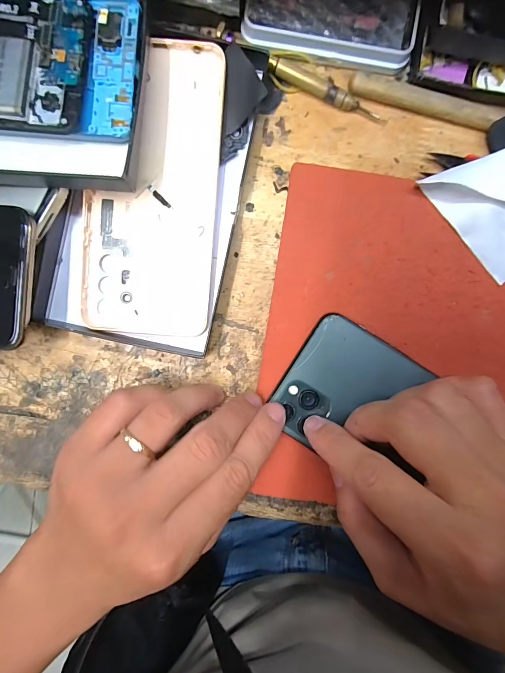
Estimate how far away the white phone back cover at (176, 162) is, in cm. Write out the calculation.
Edge pixels: (161, 40), (141, 334)
Physical size ≈ 17.2 cm
Size in the image = sqrt((161 - 141)^2 + (334 - 40)^2) = 295 px
Focal length ≈ 340 px
Depth = focal length * physical size / size in the image = 340 * 17.2 / 295 = 19.8 cm
